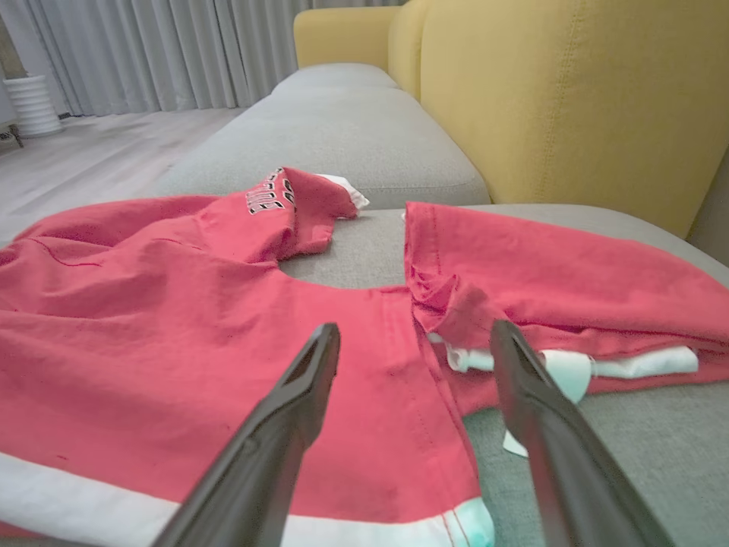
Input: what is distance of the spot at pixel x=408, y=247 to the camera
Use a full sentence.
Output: The estimated depth of the spot at pixel x=408, y=247 from the camera is 24.9 centimetres.
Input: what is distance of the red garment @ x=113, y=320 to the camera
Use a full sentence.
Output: The estimated depth of the red garment @ x=113, y=320 from the camera is 20.8 centimetres.
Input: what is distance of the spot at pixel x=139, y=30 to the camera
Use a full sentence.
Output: The estimated depth of the spot at pixel x=139, y=30 from the camera is 314.1 centimetres.
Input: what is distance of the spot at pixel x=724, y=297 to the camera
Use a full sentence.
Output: The estimated depth of the spot at pixel x=724, y=297 from the camera is 19.8 centimetres.
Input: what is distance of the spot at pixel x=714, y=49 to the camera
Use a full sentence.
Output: The estimated depth of the spot at pixel x=714, y=49 from the camera is 41.6 centimetres.
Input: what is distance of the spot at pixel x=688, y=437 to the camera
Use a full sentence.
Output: The estimated depth of the spot at pixel x=688, y=437 from the camera is 15.0 centimetres.
